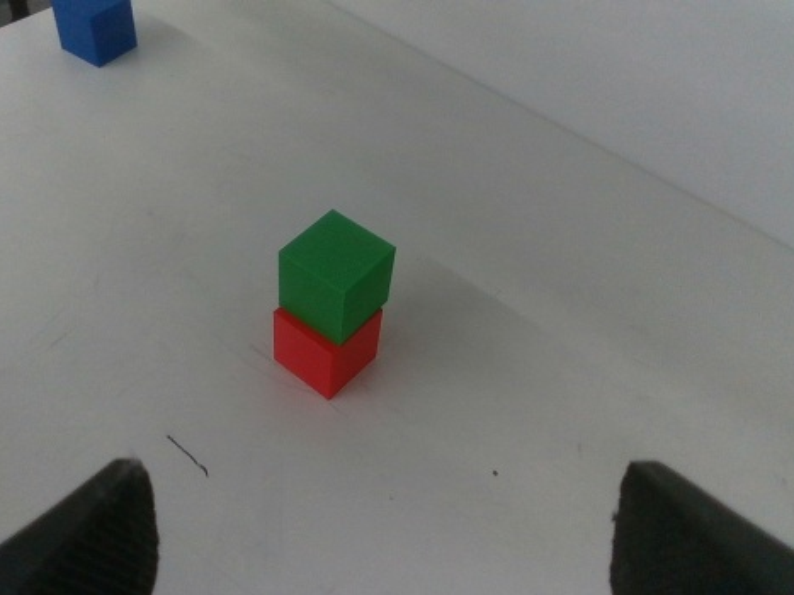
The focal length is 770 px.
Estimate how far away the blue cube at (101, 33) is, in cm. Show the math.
Real size ≈ 6.9 cm
Edge pixels: (58, 33), (135, 33)
Apparent size = 135 - 58 = 77 px
Distance = focal length × real size / apparent size = 770 × 6.9 / 77 = 69.0 cm
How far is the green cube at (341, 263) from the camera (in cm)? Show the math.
Real size ≈ 6.7 cm
Edge pixels: (302, 321), (365, 230)
Apparent size = √((365 - 302)² + (321 - 230)²) = 111 px
Distance = focal length × real size / apparent size = 770 × 6.7 / 111 = 46.5 cm
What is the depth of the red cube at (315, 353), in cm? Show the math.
Real size ≈ 6.6 cm
Edge pixels: (273, 353), (374, 354)
Apparent size = √((374 - 273)² + (354 - 353)²) = 101 px
Distance = focal length × real size / apparent size = 770 × 6.6 / 101 = 50.3 cm
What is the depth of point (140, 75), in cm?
71.8
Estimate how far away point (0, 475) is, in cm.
44.6
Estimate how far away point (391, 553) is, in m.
0.43
